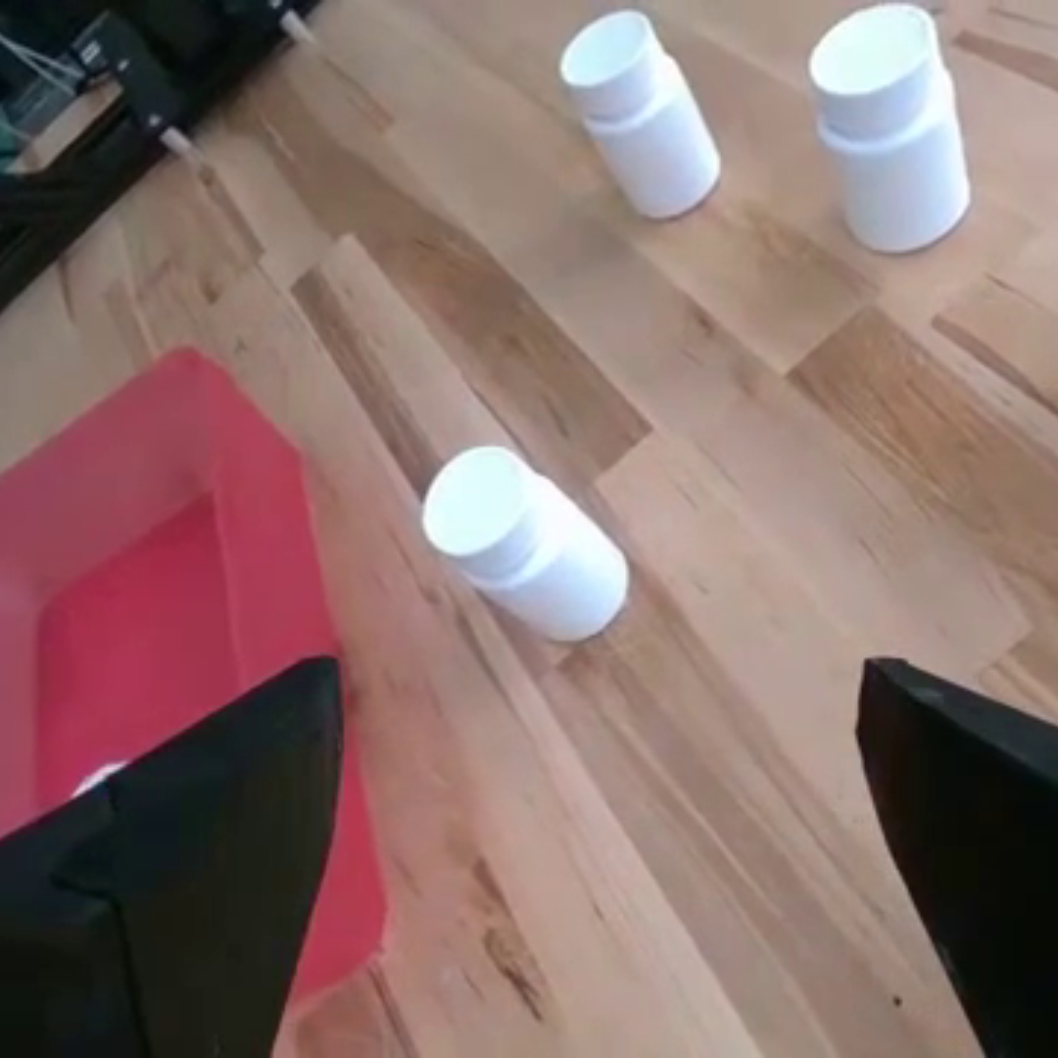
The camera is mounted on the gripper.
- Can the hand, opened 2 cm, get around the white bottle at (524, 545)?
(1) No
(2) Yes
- 1
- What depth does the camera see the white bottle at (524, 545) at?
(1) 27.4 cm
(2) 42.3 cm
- 1
